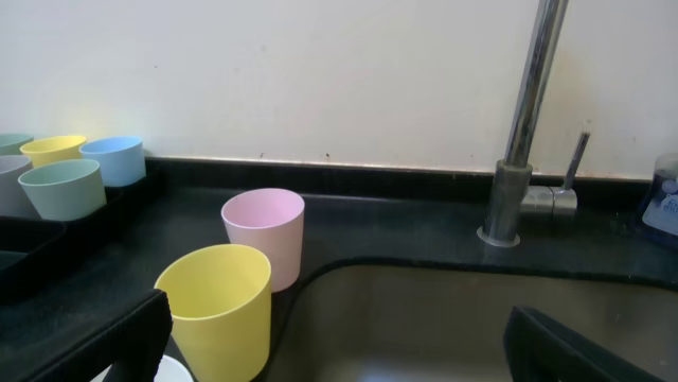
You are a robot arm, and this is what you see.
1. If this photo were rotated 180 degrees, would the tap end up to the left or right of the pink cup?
Left
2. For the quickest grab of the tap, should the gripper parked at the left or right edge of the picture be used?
Right
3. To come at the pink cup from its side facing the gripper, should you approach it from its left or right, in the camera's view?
Right
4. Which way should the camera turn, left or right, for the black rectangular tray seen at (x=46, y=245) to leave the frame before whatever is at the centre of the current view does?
Right
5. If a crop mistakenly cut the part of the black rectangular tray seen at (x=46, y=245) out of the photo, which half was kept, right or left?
Right
